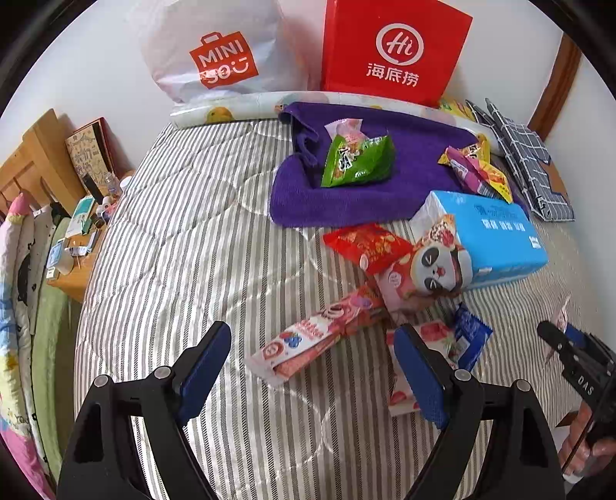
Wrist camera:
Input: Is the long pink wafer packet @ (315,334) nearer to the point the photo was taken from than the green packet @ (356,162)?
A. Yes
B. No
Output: A.
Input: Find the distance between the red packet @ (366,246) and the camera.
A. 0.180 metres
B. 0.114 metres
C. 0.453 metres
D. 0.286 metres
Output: A.
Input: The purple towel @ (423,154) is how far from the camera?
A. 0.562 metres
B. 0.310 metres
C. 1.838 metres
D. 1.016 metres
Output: B.
